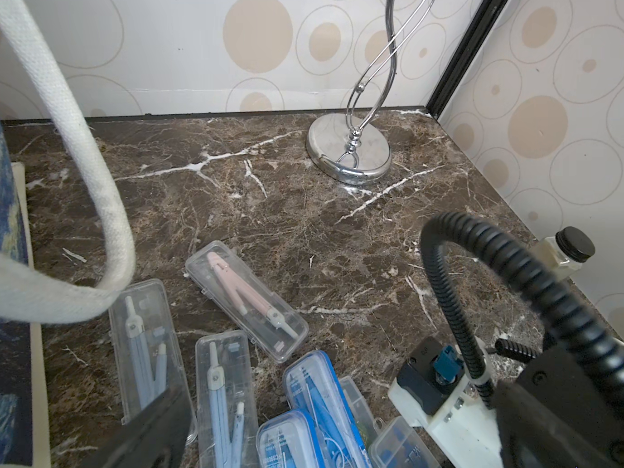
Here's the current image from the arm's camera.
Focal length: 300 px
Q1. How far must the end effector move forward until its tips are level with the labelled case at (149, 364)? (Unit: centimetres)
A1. Looks like 11.7 centimetres.

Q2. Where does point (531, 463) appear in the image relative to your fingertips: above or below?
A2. Point (531, 463) appears below the fingertips in the image.

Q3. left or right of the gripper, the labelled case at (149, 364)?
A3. Left, judging by the image.

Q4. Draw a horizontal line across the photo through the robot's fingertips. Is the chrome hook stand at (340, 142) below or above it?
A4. The chrome hook stand at (340, 142) appears above the robot's fingertips in the photo.

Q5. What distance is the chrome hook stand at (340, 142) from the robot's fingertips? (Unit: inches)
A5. Around 16.9 inches to the chrome hook stand at (340, 142).

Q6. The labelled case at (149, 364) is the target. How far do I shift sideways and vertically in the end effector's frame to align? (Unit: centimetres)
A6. The sideways and vertical offset from the gripper's axis to the labelled case at (149, 364) is 15.9 centimetres to the left and 12.1 centimetres down.

